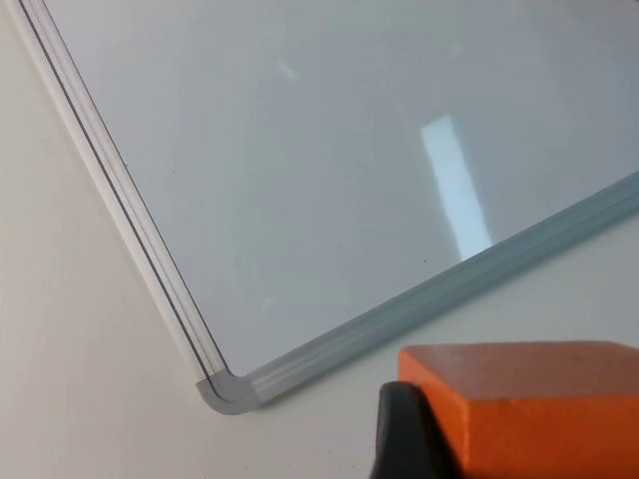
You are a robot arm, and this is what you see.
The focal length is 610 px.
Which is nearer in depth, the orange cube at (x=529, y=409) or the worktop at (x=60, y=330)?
the orange cube

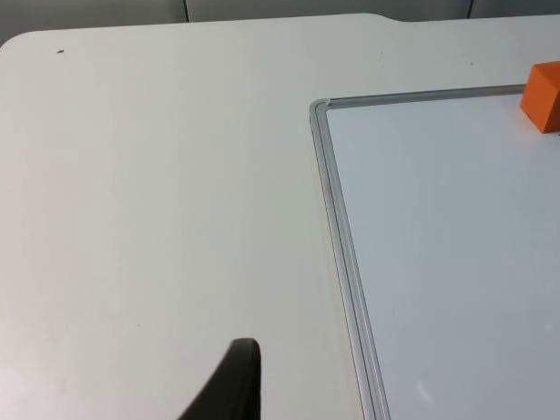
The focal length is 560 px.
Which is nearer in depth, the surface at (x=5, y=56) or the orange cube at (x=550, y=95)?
the orange cube at (x=550, y=95)

